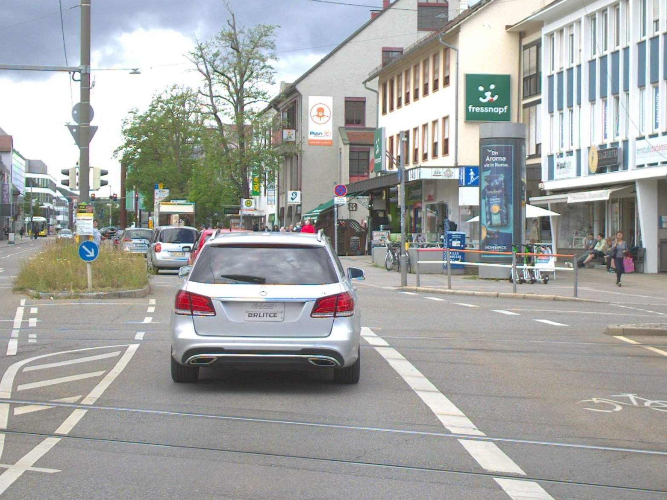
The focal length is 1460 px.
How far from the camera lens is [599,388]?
47.7 feet

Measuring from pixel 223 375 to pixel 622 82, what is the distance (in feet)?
133

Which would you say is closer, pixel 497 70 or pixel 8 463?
pixel 8 463

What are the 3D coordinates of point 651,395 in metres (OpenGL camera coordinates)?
(3.03, -1.37, -13.99)

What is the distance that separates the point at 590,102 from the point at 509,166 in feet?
37.5

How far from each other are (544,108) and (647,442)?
5068 centimetres

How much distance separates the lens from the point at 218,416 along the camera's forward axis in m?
12.3

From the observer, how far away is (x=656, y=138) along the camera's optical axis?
47931 mm

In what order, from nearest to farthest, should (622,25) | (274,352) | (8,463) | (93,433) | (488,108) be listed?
1. (8,463)
2. (93,433)
3. (274,352)
4. (622,25)
5. (488,108)

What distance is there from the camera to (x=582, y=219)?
58.8 metres

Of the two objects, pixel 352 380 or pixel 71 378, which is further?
pixel 71 378

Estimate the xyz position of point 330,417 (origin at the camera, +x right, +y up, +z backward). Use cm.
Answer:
(-3, -142, -1242)

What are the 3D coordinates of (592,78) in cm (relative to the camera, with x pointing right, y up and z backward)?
(971, 639, -5509)

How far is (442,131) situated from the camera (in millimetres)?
67055

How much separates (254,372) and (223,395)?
90 centimetres

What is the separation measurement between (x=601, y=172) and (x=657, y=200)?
5092 millimetres

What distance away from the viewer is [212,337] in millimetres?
12960

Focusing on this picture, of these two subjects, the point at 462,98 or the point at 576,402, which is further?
the point at 462,98

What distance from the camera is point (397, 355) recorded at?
17.8 meters

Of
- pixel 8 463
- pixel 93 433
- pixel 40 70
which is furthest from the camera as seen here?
pixel 40 70

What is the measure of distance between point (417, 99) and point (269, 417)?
61.7 m

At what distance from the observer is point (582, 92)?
56.0 metres

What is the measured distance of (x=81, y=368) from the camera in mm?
16082
